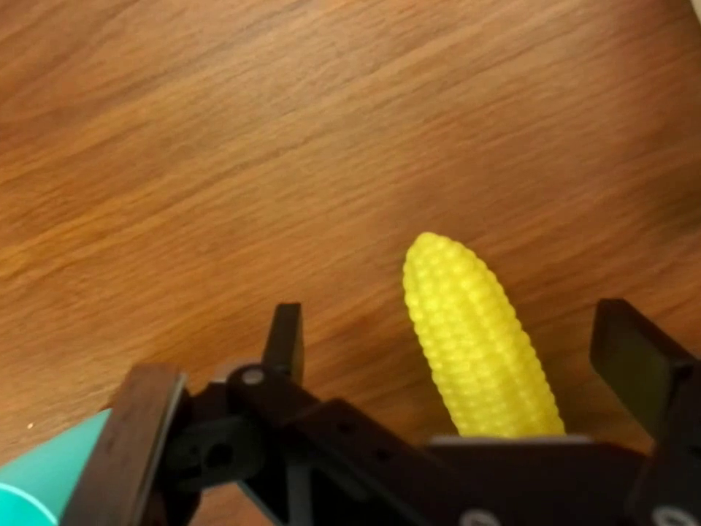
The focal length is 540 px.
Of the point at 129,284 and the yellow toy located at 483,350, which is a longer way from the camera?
the point at 129,284

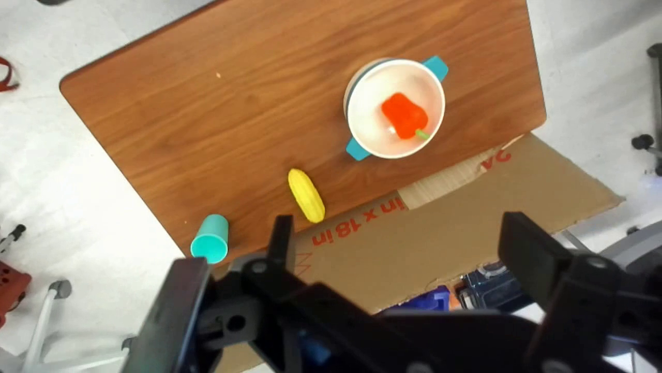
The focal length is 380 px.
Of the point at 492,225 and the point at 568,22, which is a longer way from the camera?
the point at 568,22

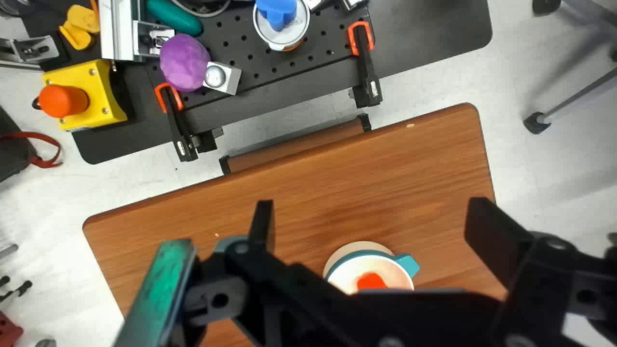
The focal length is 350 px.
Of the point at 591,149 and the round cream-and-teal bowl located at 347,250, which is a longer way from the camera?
the point at 591,149

